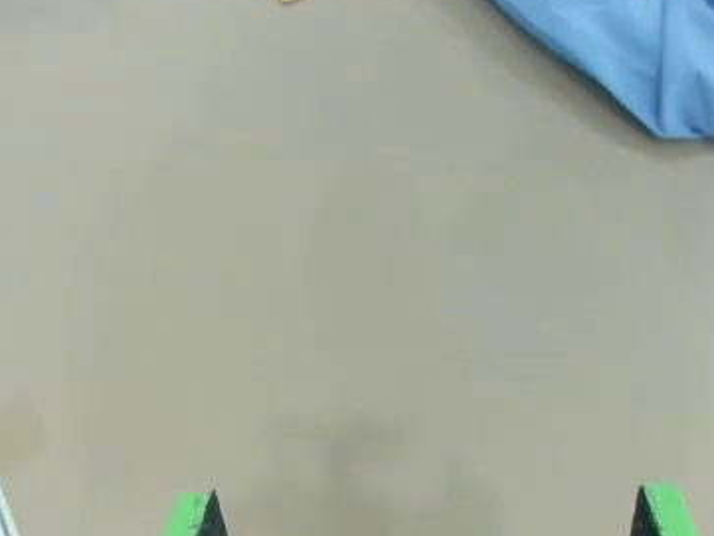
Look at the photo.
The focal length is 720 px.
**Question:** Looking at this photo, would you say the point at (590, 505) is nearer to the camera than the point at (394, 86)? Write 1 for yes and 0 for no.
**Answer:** 1

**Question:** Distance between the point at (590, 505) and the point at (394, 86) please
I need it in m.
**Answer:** 0.324 m.

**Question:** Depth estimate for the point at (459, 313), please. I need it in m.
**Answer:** 0.467 m.

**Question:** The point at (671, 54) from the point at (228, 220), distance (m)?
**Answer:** 0.329 m.

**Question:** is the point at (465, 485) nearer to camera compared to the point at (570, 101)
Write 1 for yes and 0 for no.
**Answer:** 1

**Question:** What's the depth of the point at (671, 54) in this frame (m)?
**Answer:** 0.460 m.

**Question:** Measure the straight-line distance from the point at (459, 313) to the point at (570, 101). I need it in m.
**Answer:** 0.190 m.

